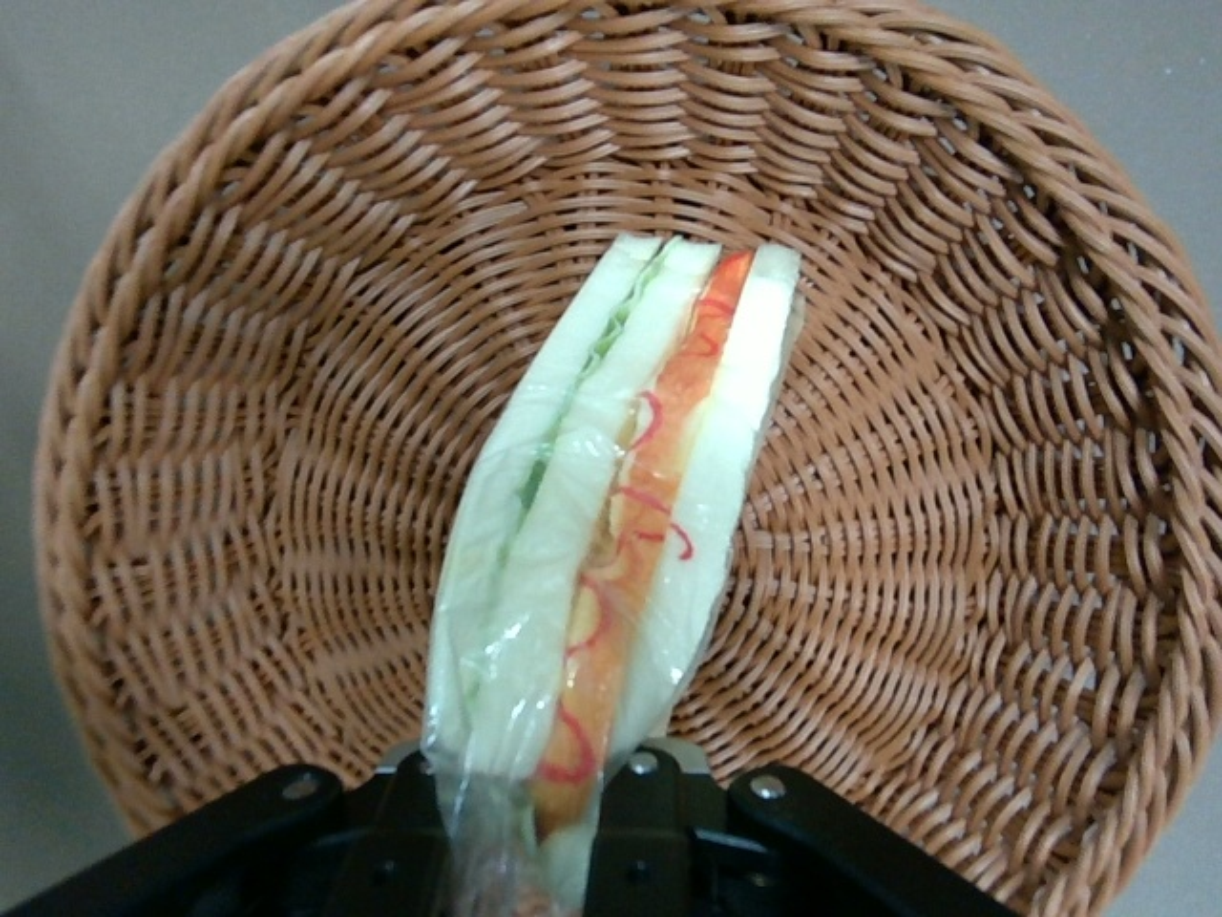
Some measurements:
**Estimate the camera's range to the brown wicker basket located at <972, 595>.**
219 mm

